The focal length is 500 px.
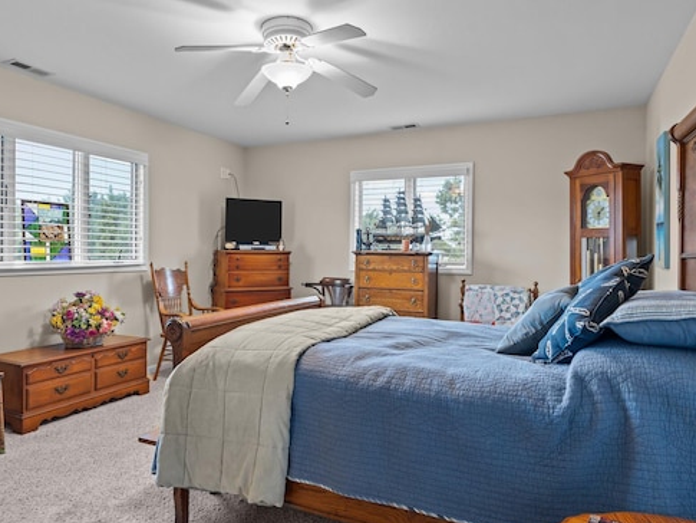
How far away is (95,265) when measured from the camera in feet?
13.9

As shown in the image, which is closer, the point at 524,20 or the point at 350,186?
the point at 524,20

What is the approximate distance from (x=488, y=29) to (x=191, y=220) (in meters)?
3.58

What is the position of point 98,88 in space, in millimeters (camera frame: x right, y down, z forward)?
(-2021, -1399, 3904)

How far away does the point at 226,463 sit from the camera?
1903 millimetres

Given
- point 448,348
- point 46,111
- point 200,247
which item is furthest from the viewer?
point 200,247

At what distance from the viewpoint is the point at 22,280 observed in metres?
3.64

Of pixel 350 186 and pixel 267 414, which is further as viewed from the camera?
pixel 350 186

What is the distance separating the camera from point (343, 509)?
1814mm

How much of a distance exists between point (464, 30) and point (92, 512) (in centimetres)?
317

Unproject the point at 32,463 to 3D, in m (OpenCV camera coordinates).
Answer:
(-1.77, 1.13, 2.72)

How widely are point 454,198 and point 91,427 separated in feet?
12.7

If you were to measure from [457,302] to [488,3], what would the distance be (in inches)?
123

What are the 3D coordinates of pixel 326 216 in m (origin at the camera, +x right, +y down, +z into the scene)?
(-0.26, -0.53, 5.86)

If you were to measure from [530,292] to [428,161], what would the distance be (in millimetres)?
1661

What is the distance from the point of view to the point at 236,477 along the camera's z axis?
6.19ft

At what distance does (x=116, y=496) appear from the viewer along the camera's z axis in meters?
2.39

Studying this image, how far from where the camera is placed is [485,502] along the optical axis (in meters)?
1.57

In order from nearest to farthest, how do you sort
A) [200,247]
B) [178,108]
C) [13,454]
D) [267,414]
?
[267,414] → [13,454] → [178,108] → [200,247]

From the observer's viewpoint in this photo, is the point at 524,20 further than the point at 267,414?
Yes

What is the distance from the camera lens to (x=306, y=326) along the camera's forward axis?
2.37 meters

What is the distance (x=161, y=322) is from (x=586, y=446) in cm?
413

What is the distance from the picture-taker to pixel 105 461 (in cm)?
278
